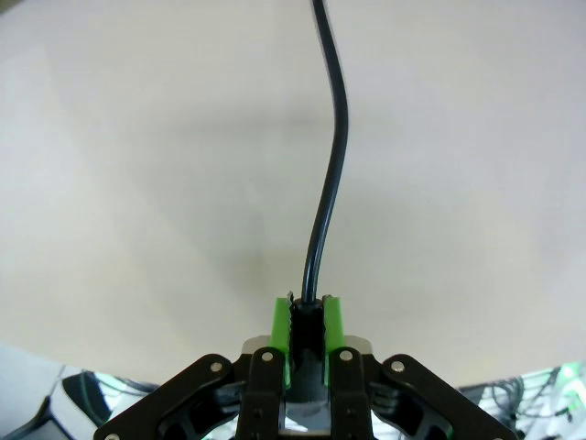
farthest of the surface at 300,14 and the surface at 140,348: the surface at 140,348
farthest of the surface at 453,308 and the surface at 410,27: the surface at 453,308
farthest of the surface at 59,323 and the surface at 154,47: the surface at 59,323
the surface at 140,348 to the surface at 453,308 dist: 27.8 cm
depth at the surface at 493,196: 21.1 cm
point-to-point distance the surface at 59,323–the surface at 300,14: 35.9 cm
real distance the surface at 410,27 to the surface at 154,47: 17.6 cm
